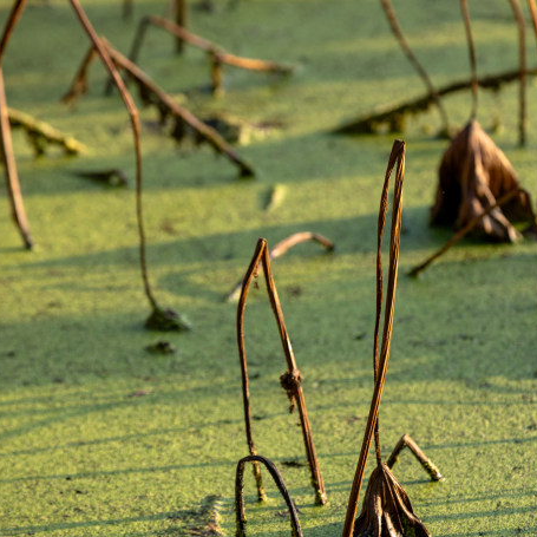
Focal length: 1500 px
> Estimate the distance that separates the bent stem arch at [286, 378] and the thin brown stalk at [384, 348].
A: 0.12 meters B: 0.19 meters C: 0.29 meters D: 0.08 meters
B
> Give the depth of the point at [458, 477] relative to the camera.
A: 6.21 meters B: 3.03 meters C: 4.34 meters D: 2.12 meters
D
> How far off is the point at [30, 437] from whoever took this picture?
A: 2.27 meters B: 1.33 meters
A
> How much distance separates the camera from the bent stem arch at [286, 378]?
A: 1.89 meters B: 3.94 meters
A
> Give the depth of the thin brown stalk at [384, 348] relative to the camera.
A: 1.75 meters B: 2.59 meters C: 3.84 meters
A
